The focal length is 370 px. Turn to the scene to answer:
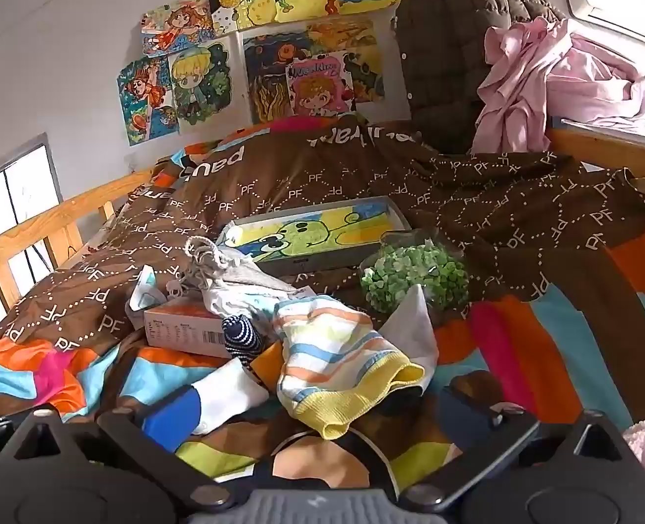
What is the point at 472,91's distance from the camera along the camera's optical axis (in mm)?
824

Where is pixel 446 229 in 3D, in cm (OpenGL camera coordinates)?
(19.0, 5.2, -54.2)

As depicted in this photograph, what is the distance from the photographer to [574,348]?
25.5cm

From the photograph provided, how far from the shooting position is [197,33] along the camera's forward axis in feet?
3.980

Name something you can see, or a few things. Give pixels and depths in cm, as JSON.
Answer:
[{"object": "box", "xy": [185, 333], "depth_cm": 38.8}, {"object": "bedspread", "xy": [535, 333], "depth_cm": 29.1}]

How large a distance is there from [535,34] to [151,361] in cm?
97.6

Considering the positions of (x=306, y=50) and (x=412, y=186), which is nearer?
(x=412, y=186)

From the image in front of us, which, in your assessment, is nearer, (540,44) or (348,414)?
(348,414)

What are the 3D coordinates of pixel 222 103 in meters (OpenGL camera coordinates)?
(-0.391, 0.640, -1.332)

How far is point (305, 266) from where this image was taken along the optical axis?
1.858 feet

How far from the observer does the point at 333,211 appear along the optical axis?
79.3cm

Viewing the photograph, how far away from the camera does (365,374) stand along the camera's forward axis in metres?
0.288

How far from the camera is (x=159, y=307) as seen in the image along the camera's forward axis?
424mm

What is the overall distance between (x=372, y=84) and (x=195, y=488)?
1.465 metres

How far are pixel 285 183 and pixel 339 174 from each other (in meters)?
0.133

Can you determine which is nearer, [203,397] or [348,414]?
[348,414]

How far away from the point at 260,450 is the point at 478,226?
0.482 metres

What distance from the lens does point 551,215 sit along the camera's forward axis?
1.451 feet
